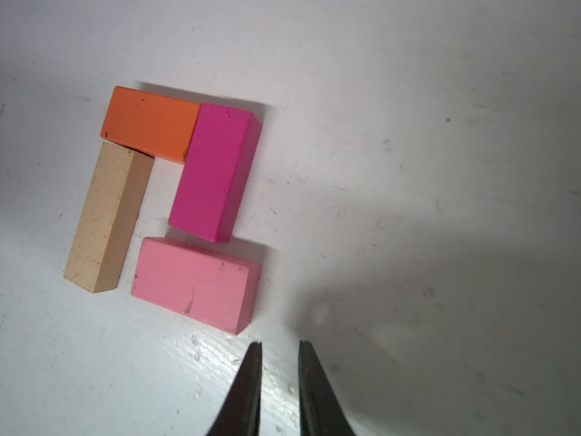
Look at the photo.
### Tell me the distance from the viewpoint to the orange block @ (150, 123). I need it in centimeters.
12.6 centimeters

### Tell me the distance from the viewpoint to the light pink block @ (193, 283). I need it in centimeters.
11.2 centimeters

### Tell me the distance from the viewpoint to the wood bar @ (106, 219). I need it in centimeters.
12.7 centimeters

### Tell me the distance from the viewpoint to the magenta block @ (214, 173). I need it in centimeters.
11.4 centimeters

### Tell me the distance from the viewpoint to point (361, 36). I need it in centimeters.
12.0 centimeters

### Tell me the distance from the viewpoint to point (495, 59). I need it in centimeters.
10.7 centimeters

